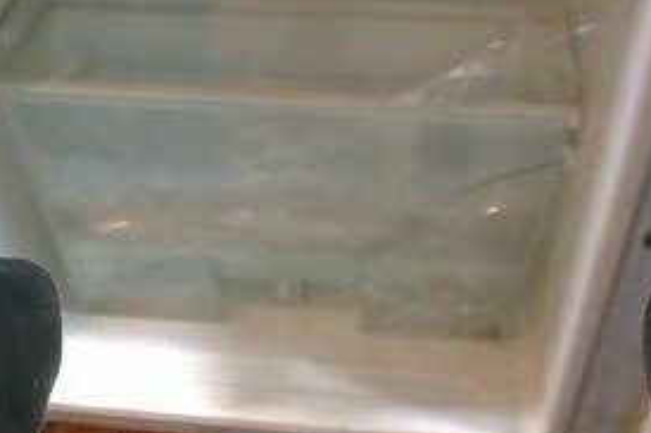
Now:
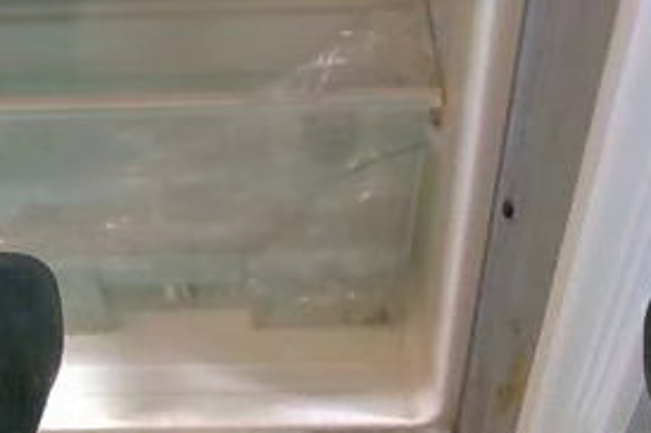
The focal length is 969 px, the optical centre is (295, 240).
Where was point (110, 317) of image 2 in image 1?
[222, 308]
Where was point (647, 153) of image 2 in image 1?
out of view
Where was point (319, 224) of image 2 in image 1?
[439, 235]
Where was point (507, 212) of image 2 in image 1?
[647, 242]
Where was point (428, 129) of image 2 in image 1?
[563, 149]
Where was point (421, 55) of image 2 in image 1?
[562, 73]
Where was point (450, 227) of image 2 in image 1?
[577, 250]
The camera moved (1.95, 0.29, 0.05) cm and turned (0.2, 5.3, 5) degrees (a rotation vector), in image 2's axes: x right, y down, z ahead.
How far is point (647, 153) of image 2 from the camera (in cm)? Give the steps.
In image 1: out of view, so can't triangulate
Estimated depth ≈ 33.5 cm
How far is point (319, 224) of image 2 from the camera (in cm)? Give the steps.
In image 1: (439, 235)
Lens distortion: small
Corrected for the turn = (439, 235) rotated by (-0.2, -5.3, -5) degrees = (348, 230)
Shift in x = 348 − 319 = 29 px
Pixels from centre = 348 − 295 = 53 px
Depth = (focal length × move right − pixels from centre × move ahead) / shift = (969 × 1.95 − 53 × 0.05) / 29 = (1889.55 − 2.65) / 29 = 1886.9 / 29 = 65.1 cm
